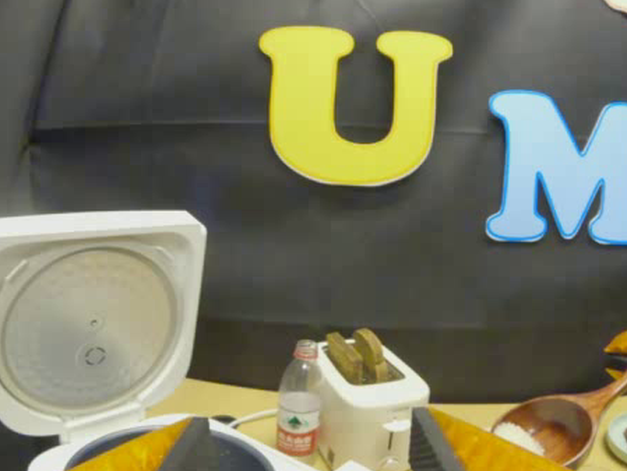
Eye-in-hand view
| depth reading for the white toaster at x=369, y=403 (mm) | 558 |
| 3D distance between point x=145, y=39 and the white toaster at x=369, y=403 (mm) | 848 |
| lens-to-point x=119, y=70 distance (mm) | 788 |
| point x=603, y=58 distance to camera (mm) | 718 |
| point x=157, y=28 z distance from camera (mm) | 777 |
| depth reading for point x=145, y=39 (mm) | 780 |
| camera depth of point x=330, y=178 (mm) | 797 |
